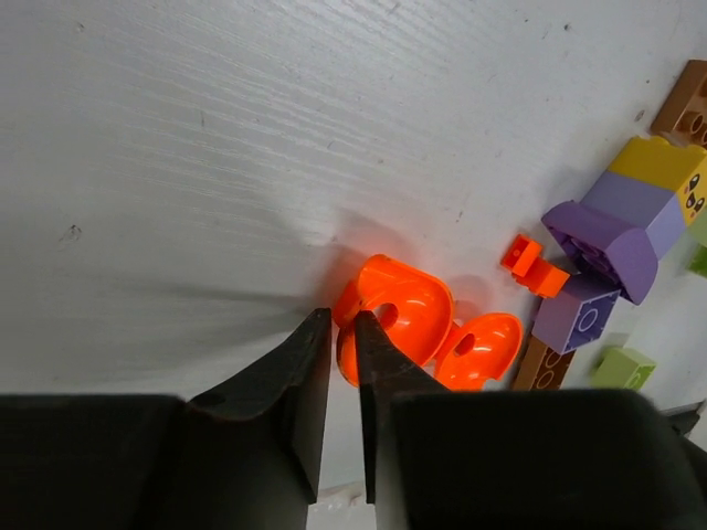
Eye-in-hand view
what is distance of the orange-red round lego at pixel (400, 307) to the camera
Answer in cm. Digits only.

15.5

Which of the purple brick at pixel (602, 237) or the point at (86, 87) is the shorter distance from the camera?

point at (86, 87)

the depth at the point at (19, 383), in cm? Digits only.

11.2

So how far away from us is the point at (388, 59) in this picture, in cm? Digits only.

12.0

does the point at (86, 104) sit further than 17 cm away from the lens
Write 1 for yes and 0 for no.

0

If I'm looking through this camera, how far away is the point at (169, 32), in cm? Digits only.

9.3

